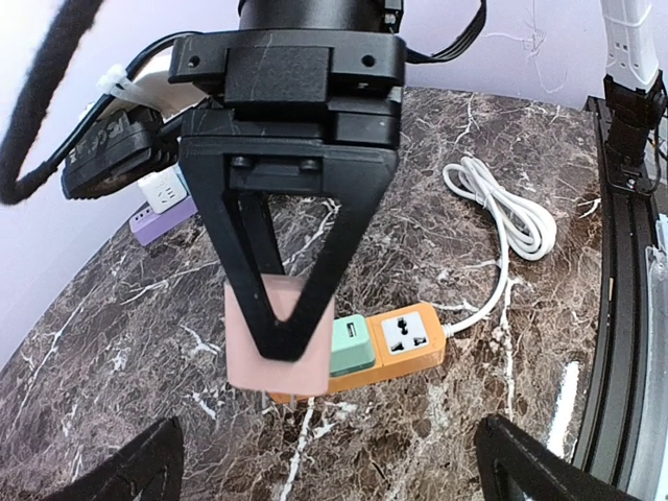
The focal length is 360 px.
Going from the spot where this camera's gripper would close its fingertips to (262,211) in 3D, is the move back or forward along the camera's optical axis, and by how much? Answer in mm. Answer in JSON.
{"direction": "forward", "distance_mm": 57}

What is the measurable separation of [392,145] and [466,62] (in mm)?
715

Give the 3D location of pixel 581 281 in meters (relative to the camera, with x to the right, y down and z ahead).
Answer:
(0.263, 0.030, 0.302)

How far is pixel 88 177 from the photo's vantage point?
4.86 inches

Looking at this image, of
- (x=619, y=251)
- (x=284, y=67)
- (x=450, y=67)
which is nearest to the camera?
(x=284, y=67)

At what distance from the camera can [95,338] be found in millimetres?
404

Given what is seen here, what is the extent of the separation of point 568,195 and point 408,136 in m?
0.27

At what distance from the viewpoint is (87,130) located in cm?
11.4

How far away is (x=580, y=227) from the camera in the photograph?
345 mm

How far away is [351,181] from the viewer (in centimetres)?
10.0

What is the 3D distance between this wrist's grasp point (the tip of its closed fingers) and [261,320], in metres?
0.05

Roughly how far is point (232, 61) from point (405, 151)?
0.47 metres

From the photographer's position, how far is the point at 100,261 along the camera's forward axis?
1.696 ft

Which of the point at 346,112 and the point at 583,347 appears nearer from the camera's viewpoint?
the point at 346,112

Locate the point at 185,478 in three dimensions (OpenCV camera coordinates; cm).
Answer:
(-12.7, 20.6, 26.3)

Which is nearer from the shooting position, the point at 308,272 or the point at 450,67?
the point at 308,272

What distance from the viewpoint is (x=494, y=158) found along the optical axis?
0.46 metres

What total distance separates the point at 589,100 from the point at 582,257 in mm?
444

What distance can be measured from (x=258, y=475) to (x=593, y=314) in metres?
0.34

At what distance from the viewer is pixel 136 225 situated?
0.50 meters

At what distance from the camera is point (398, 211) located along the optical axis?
43.1cm

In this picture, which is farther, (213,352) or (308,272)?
(308,272)

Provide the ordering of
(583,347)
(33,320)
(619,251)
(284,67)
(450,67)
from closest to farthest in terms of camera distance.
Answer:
(284,67) → (583,347) → (619,251) → (33,320) → (450,67)

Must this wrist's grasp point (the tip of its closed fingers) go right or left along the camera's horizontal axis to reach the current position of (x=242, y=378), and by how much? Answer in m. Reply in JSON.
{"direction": "left", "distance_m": 0.035}

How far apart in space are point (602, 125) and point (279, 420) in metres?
0.64

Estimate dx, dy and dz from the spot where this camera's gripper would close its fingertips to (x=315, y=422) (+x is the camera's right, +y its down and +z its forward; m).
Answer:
(-0.011, 0.091, 0.190)

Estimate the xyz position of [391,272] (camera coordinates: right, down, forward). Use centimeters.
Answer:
(7.0, 2.2, 37.0)
